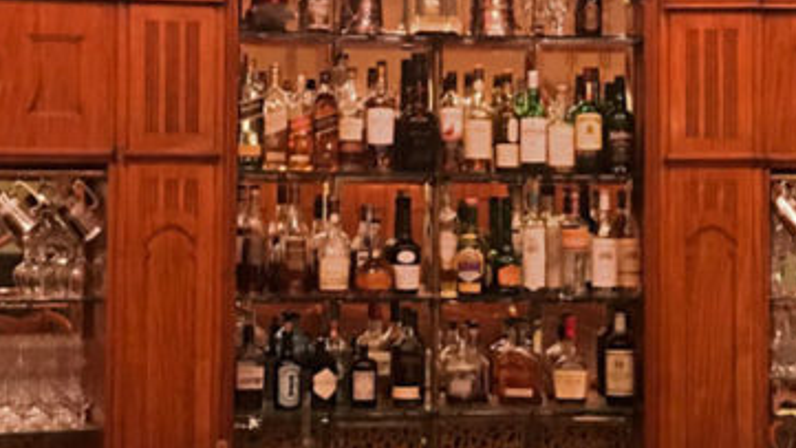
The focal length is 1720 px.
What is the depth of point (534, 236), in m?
5.55
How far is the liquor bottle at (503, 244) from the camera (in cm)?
558.2
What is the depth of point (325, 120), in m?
5.50
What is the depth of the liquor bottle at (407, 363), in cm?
550.4
